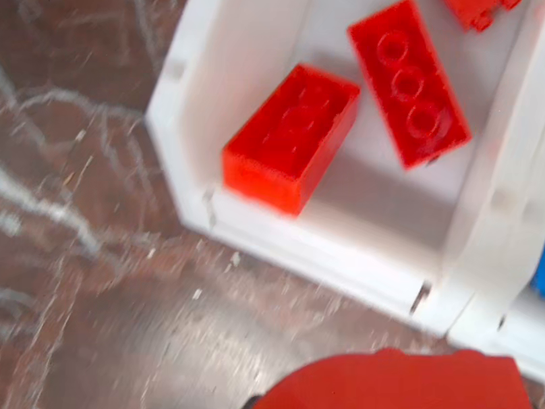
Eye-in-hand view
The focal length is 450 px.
What's the distance to pixel (131,46) from the camera position?
A: 25.4 cm B: 82.0 cm C: 147.6 cm D: 45.6 cm
Answer:
A: 25.4 cm
Pixel (158,102) — depth?
A: 16.1 cm B: 10.2 cm C: 25.4 cm D: 40.0 cm
Answer:
A: 16.1 cm
Length of the straight line joining pixel (272,25) and pixel (131,46)?
A: 5.3 cm B: 9.4 cm
Answer:
B: 9.4 cm
Say the depth of pixel (442,94).
A: 5.6 cm B: 10.0 cm C: 18.0 cm
Answer:
C: 18.0 cm
Guess how far pixel (187,13) is from the lens.
A: 61.8 cm B: 123.1 cm C: 31.0 cm D: 15.6 cm
Answer:
D: 15.6 cm
Would you say pixel (13,192) is behind pixel (272,25), depth-wise, from the camera's view?
A: Yes B: No
Answer:
A: Yes
Find the depth of pixel (270,216).
A: 28.0 cm B: 18.6 cm
Answer:
B: 18.6 cm
